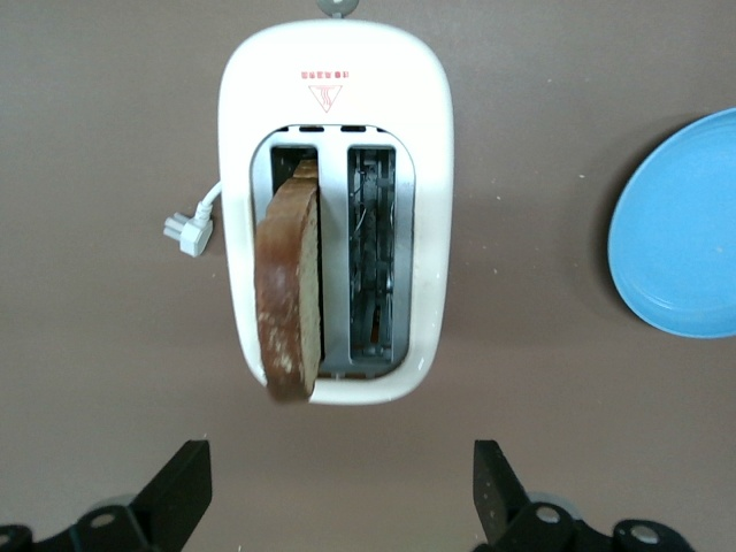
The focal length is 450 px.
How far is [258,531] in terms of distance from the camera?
542 mm

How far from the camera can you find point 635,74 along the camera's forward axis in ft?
1.174

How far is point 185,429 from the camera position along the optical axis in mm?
497

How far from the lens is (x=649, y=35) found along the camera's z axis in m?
0.349

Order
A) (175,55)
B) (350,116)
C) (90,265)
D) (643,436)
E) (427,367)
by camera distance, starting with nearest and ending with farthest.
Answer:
1. (350,116)
2. (427,367)
3. (175,55)
4. (90,265)
5. (643,436)

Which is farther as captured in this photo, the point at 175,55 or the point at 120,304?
the point at 120,304

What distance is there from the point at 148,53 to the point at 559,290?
42.0 centimetres

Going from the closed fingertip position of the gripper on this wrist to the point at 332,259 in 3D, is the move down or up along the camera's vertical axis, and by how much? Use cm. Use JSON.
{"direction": "up", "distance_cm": 7.5}

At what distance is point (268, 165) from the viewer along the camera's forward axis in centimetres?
24.3

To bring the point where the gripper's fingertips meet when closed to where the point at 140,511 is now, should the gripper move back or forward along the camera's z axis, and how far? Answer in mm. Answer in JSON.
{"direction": "back", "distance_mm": 52}

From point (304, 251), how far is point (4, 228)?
398mm

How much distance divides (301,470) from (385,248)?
0.352 metres

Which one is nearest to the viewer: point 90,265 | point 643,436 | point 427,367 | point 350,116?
point 350,116

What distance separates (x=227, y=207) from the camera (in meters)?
0.250

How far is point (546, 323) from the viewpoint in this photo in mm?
433

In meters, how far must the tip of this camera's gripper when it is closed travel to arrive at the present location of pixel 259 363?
0.132

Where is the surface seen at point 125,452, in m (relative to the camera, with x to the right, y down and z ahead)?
(-0.285, 0.199, 0.512)

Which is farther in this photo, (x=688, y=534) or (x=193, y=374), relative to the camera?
(x=688, y=534)

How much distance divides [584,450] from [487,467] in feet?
1.374

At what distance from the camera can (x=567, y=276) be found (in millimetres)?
416

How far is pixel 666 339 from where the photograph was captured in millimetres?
432

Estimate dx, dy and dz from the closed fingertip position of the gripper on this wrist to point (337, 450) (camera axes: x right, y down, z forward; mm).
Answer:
(-28, 127, 331)

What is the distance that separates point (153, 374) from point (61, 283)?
129mm

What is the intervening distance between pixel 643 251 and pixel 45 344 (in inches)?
23.74

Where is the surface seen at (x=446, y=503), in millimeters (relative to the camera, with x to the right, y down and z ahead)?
(87, 257, 512)

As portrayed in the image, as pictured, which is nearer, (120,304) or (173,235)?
(173,235)

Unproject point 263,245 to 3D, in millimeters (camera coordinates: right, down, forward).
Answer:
(-46, -15, 190)
